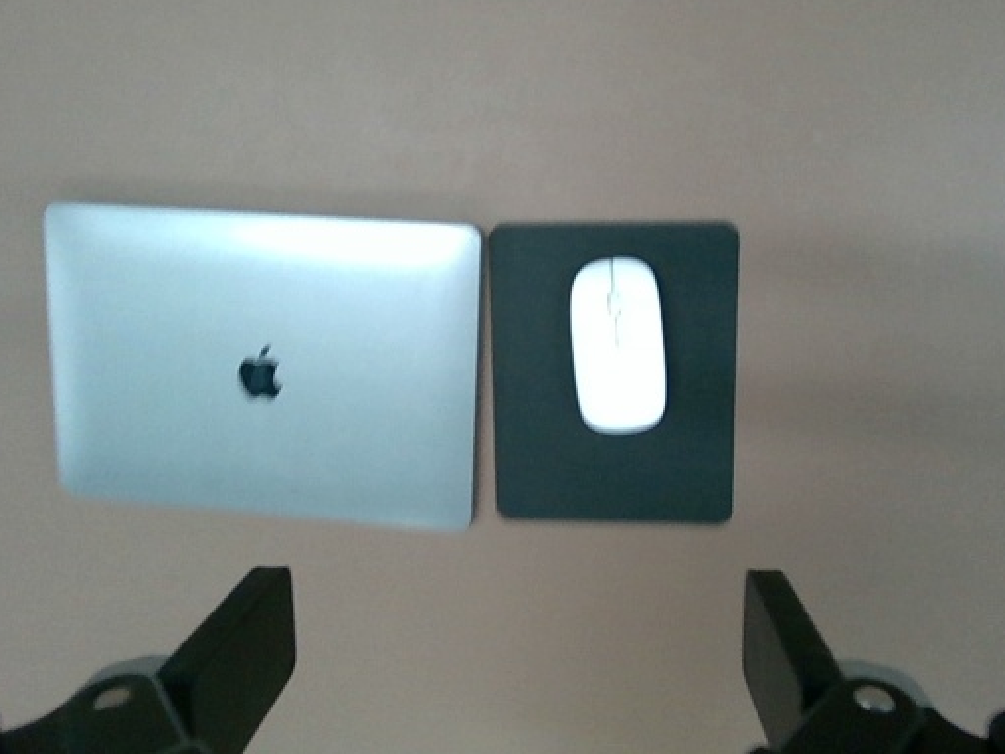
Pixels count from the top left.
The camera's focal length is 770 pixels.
> If a scanner read the photo column by column starting from the right, which would it reach first: the silver laptop or the white mouse?
The white mouse
> If the robot must push one through a tight opening, which is the riskier choice, the silver laptop or the white mouse?
The silver laptop
> In a largest-first ranking, would it be wrong to place the silver laptop ahead of the white mouse?
No
> If a tool sweeps the silver laptop rightward in the camera image, does the silver laptop get closer to the white mouse?
Yes
